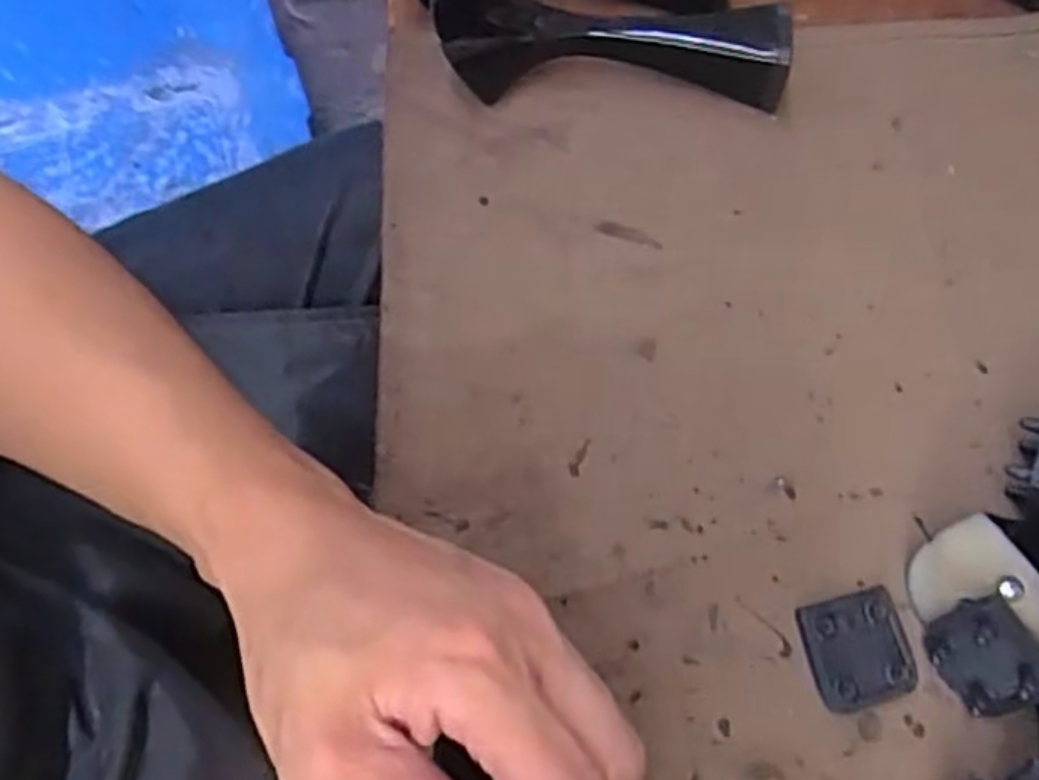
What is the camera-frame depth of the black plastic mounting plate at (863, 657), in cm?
27.9
